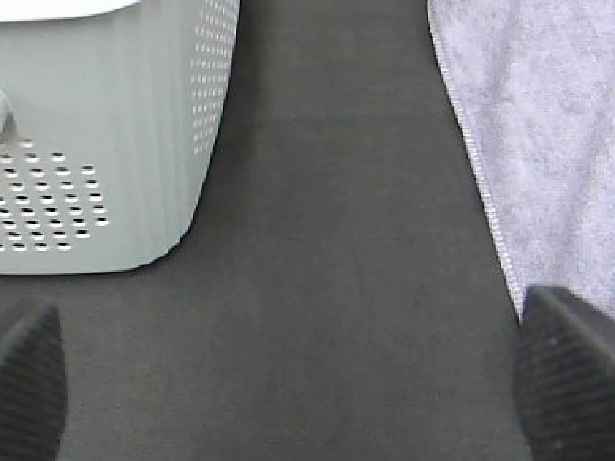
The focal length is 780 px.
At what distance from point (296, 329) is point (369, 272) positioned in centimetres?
5.1

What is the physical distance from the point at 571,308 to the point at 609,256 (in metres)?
0.344

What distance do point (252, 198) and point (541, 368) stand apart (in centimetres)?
33.0

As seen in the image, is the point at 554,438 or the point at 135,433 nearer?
the point at 554,438

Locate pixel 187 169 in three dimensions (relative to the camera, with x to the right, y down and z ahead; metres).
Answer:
(-0.058, -0.029, 0.371)

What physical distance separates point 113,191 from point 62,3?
0.365ft

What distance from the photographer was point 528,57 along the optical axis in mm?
509

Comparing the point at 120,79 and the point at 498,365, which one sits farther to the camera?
the point at 498,365

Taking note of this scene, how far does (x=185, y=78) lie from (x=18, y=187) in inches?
3.33

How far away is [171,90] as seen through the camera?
309mm

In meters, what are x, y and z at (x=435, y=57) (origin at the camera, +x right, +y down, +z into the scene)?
(0.085, -0.114, 0.509)

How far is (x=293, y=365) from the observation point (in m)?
0.385

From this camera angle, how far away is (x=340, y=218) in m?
0.433

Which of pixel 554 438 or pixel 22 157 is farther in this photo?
pixel 22 157

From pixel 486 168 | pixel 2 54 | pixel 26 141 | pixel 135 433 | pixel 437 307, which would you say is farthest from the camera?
pixel 486 168

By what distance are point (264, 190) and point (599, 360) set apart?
350 millimetres

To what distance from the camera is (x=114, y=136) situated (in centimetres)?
30.4

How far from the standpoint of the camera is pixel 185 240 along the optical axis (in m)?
0.419

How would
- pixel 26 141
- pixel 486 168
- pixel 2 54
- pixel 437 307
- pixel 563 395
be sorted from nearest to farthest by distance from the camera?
pixel 563 395
pixel 2 54
pixel 26 141
pixel 437 307
pixel 486 168

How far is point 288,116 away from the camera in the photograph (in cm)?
47.2

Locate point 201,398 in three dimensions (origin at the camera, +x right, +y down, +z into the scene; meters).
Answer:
(-0.049, 0.077, 0.373)

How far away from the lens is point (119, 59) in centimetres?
26.8

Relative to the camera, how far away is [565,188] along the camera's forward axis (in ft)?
1.490
